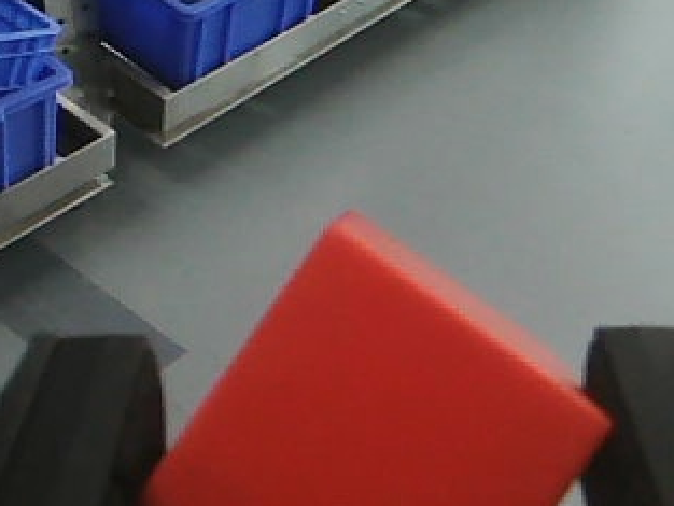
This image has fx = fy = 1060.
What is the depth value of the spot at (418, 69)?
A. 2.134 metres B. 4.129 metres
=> A.
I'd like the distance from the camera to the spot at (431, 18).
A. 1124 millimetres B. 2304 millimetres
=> B.
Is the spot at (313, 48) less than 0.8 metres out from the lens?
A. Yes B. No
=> B.
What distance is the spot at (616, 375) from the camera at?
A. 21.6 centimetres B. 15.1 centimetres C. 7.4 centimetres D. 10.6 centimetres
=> D.
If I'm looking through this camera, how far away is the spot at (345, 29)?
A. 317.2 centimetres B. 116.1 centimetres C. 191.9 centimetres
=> C.
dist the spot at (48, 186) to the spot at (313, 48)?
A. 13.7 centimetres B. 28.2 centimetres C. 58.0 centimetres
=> C.
